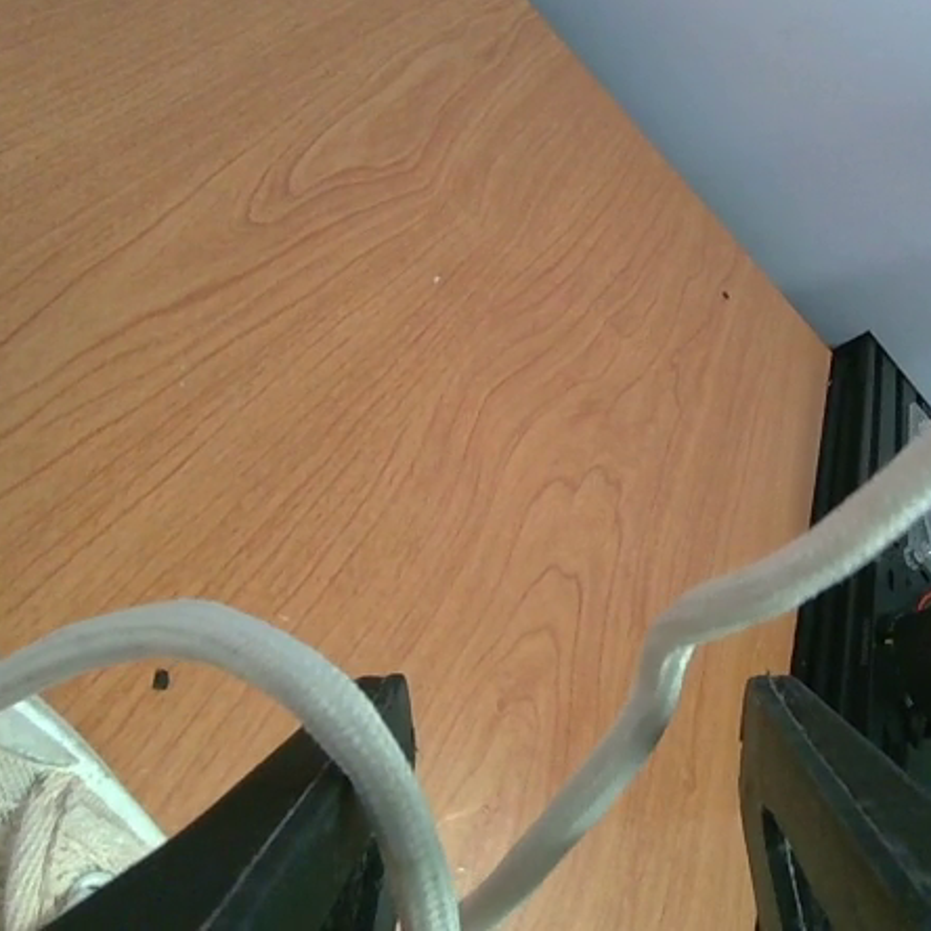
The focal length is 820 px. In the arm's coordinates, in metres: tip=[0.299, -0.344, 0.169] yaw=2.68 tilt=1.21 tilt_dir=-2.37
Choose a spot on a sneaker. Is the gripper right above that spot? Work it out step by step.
Sneaker: at (24, 825)
Where the gripper would land: (579, 727)
Offset right in the image ≈ -0.035 m
Offset up in the image ≈ 0.001 m
Image right, in the arm's axes = (cos(yaw), sin(yaw)) = (cos(2.68), sin(2.68)) = (-0.895, 0.445)
Image up, in the arm's axes = (-sin(yaw), cos(yaw)) = (-0.445, -0.895)
Move = offset right × image right + offset up × image up = -0.035 × (-0.895, 0.445) + 0.001 × (-0.445, -0.895) = (0.031, -0.016) m
Target = tip + move = (0.299, -0.344) + (0.031, -0.016) = (0.330, -0.360) m
Distance to move = √(0.031² + (-0.016)²) = 0.035 m
Lined up (within 0.02 m)? 0.035 ≥ 0.02, so no
